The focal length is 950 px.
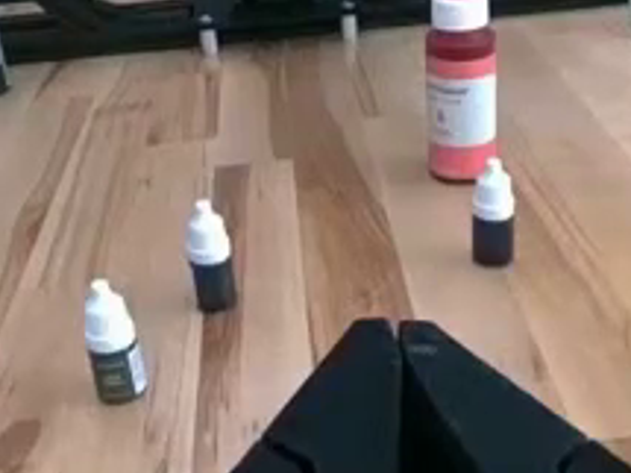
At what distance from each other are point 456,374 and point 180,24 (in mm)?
675

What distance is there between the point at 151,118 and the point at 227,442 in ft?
1.05

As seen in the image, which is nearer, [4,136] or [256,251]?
[256,251]

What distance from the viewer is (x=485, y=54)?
0.47 metres

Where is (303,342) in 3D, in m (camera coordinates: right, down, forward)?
(-0.005, 0.042, 0.388)

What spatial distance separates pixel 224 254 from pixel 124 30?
38.6 cm

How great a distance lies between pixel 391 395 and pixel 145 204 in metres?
0.43

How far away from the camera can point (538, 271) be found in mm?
419

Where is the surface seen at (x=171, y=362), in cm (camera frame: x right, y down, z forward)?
(-5.8, 5.0, 38.3)

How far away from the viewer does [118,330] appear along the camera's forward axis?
351 mm

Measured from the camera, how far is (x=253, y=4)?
28.43 inches

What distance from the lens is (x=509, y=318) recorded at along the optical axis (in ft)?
1.28

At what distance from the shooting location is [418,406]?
0.277 feet

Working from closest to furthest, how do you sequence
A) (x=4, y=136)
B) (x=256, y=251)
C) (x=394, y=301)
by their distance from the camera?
(x=394, y=301), (x=256, y=251), (x=4, y=136)

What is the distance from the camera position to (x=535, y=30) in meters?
0.70

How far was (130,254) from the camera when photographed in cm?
46.2

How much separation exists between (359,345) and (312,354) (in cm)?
28.7

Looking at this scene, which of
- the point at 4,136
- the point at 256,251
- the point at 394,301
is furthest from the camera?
the point at 4,136

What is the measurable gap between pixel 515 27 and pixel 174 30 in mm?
259

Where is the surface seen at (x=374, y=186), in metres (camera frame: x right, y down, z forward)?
(0.031, -0.027, 0.503)

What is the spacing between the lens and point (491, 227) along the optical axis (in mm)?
417

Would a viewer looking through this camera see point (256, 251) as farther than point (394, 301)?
Yes
